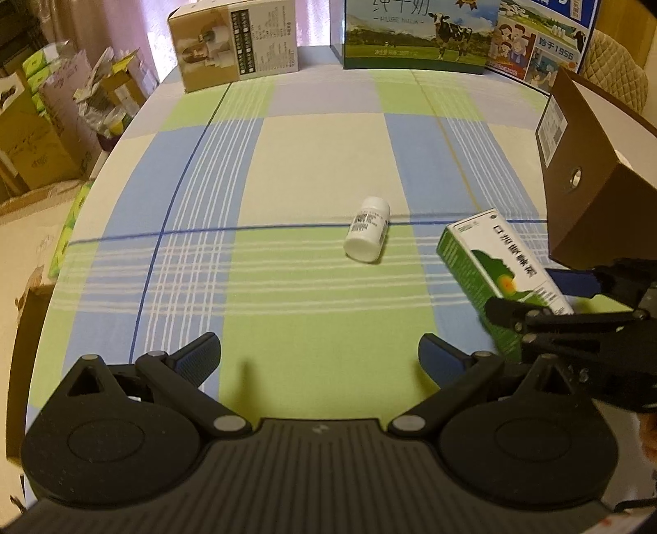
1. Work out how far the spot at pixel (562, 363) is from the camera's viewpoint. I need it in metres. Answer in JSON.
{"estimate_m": 0.074}
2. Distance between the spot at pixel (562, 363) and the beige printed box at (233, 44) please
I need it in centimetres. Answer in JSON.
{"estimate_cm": 48.8}
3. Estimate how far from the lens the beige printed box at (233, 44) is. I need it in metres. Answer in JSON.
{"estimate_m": 0.349}
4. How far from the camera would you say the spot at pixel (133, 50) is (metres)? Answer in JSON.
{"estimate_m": 0.987}
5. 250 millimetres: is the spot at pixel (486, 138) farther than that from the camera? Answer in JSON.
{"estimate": true}
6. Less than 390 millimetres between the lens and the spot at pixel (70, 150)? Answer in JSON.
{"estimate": false}
